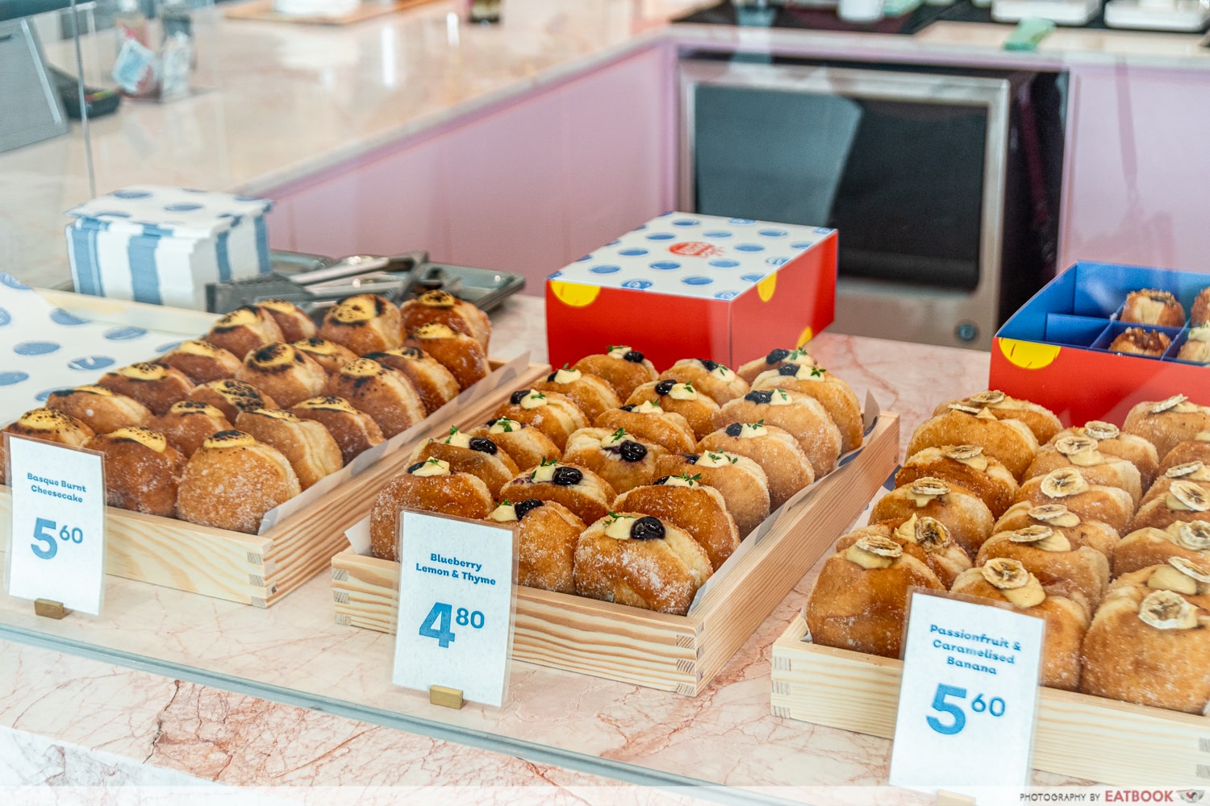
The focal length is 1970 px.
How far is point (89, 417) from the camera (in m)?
1.533
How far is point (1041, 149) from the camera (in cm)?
160.2
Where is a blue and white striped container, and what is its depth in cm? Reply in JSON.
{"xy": [166, 243], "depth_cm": 183.8}
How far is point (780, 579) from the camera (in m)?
1.394
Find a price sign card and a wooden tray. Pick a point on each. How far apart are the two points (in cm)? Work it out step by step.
Price sign card: at (965, 694), depth ≈ 115.4 cm
Wooden tray: at (661, 631), depth ≈ 128.1 cm
Gap across the image ≈ 17.6 cm
Depth gap = 128.1 - 115.4 = 12.7 cm
Total distance = √(gap across the image² + depth gap²) = √(17.6² + 12.7²) = 21.7 cm
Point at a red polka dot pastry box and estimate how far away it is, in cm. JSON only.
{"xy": [696, 290], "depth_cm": 163.3}
